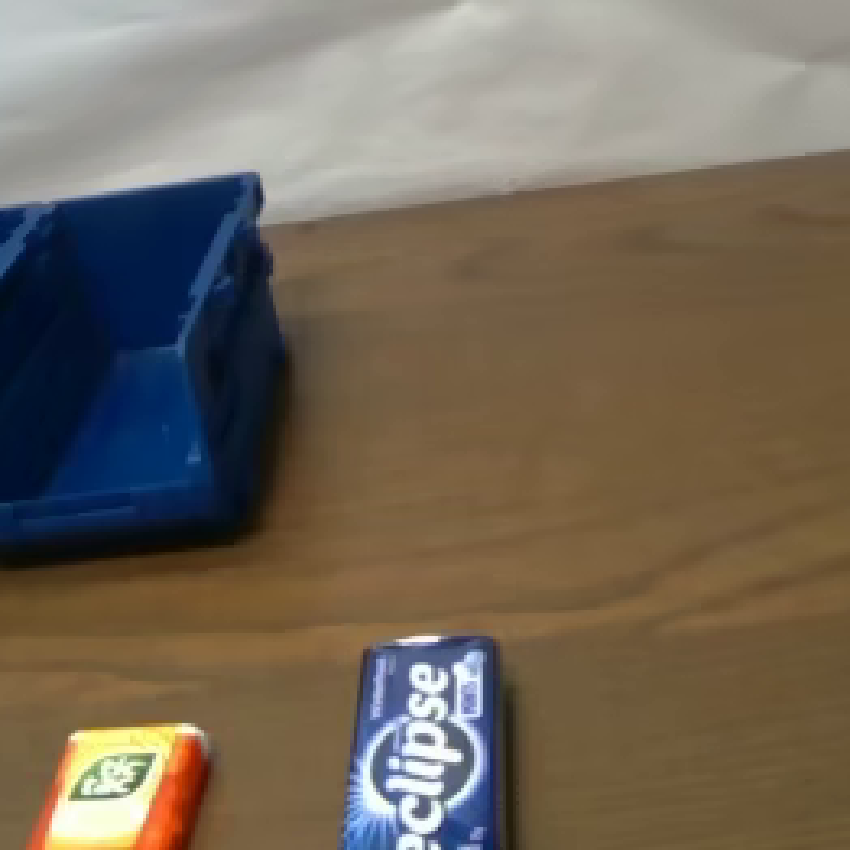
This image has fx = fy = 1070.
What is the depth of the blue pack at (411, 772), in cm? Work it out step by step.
True size ≈ 3.8 cm
Opposite edges: (352, 772), (504, 772)
Apparent size = 504 − 352 = 152 px
Distance = focal length × true size ÷ apparent size = 1070 × 3.8 ÷ 152 = 26.8 cm
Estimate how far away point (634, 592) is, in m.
0.34
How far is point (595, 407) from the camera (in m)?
0.43
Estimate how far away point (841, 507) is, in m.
0.36
